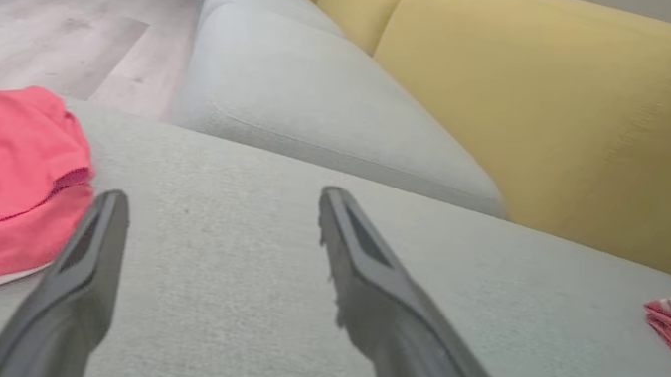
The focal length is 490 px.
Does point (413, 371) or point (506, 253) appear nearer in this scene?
point (413, 371)

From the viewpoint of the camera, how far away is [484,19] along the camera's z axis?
1183 mm

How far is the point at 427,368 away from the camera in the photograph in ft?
0.238

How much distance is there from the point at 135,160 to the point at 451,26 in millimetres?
1082

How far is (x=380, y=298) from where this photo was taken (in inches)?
3.26

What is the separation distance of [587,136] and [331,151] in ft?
1.291

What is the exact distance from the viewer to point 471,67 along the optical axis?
117.2cm

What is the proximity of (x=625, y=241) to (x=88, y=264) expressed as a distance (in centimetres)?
93.1

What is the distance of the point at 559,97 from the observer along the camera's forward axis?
35.90 inches

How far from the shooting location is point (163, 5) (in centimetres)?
256.5

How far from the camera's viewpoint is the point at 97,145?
15.86 inches

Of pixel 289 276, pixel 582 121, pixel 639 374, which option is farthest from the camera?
pixel 582 121

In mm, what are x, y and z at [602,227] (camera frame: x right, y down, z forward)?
(401, 56, 863)

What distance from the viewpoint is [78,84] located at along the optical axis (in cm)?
128.6

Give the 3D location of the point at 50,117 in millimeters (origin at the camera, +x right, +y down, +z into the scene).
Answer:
(-209, -50, 325)

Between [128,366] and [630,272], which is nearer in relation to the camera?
[128,366]

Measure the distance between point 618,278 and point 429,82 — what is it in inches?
30.72

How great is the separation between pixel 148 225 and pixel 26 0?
1.969 metres

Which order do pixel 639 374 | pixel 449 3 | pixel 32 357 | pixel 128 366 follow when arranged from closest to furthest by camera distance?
1. pixel 32 357
2. pixel 128 366
3. pixel 639 374
4. pixel 449 3

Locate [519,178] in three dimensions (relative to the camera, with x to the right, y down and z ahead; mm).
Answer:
(310, -22, 939)

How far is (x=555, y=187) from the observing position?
87.5 centimetres

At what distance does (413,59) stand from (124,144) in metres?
1.141

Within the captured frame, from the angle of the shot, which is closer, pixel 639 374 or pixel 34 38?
pixel 639 374
